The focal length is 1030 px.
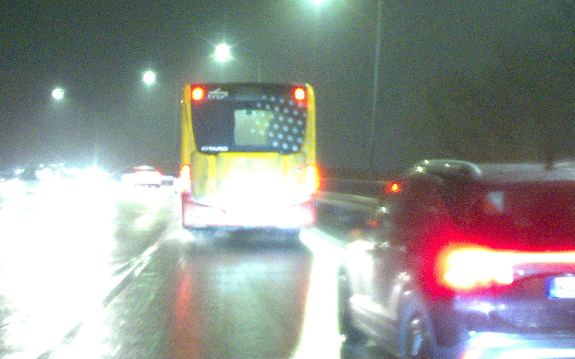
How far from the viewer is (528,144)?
24996 millimetres

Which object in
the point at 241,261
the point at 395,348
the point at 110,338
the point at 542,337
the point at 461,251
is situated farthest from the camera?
the point at 241,261

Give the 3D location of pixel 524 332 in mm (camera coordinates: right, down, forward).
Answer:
(1183, 772, 5087)

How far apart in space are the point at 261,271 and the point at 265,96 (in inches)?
124

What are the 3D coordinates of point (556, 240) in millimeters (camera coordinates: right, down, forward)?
(1369, 322, 5177)

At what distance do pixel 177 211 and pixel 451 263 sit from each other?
13.2 metres

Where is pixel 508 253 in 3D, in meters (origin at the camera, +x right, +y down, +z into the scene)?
(1.13, 0.39, 5.19)

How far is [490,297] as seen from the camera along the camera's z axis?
5.16m

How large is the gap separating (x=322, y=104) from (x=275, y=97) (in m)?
0.86

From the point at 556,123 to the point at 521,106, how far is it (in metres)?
1.53

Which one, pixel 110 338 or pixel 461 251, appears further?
pixel 110 338

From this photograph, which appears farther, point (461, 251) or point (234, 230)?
point (234, 230)

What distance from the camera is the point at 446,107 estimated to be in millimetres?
38150

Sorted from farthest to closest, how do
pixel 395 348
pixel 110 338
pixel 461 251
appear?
pixel 110 338, pixel 395 348, pixel 461 251

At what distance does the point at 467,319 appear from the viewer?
16.6 ft

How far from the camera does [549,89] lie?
37.7m

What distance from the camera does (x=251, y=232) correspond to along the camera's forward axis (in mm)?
18574

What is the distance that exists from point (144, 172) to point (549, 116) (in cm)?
3413

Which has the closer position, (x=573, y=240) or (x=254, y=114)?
(x=573, y=240)

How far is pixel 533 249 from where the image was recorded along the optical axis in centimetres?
516

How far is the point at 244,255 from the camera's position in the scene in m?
18.6

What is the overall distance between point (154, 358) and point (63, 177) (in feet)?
91.5

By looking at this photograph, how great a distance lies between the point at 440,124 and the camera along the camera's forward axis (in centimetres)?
4063
